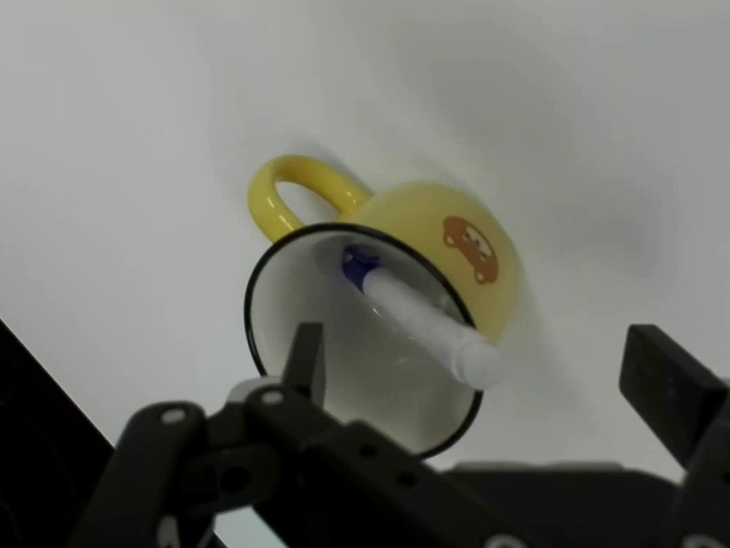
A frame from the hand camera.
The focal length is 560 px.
Comparing the point at (338, 324) and the cup at (441, 216), the smaller distance from the camera belongs to the cup at (441, 216).
Comparing the marker at (416, 311) and the point at (276, 463), the more distant object is the marker at (416, 311).
The point at (268, 457) appears at a camera distance of 11.1 centimeters.
Of the two, the point at (355, 169) and the point at (452, 272), the one nearest the camera is the point at (452, 272).
The image puts the point at (263, 39) at a depth of 26.7 centimeters.
The point at (300, 57) appears at a camera distance of 26.2 centimeters.
